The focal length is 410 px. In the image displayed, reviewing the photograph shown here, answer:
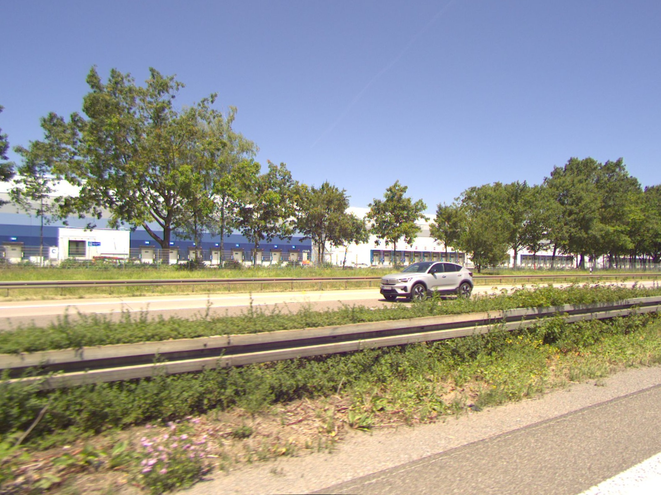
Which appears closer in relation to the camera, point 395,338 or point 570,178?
point 395,338

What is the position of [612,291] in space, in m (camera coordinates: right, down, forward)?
(5.16, 0.77, 7.61)

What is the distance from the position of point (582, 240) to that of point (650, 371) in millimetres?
71636

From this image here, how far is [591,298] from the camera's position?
7.20 meters

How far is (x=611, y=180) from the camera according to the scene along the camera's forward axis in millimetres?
69289

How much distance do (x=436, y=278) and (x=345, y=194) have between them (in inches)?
1174

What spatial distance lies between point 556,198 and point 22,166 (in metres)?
73.7

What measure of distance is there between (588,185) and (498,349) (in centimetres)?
7380

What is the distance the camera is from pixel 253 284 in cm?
2590

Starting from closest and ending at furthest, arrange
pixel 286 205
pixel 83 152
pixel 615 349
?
pixel 615 349
pixel 83 152
pixel 286 205

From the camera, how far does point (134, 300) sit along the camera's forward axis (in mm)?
15126

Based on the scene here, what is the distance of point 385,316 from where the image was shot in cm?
487

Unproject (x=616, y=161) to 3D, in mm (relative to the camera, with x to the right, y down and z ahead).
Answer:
(48703, -14066, 71084)

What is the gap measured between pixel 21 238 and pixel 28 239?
1.17 m

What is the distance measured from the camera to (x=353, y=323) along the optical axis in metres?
4.55

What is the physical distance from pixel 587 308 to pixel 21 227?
91.1 metres

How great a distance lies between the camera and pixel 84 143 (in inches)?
1176

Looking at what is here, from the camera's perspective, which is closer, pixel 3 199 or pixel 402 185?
pixel 3 199

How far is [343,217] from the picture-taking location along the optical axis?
44.0 m

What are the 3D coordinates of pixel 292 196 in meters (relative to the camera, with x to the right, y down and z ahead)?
(-4.00, -5.08, 42.68)

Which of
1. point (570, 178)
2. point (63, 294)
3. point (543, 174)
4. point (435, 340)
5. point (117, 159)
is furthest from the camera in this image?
point (543, 174)

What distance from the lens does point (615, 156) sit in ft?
231

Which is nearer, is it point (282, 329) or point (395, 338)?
point (282, 329)
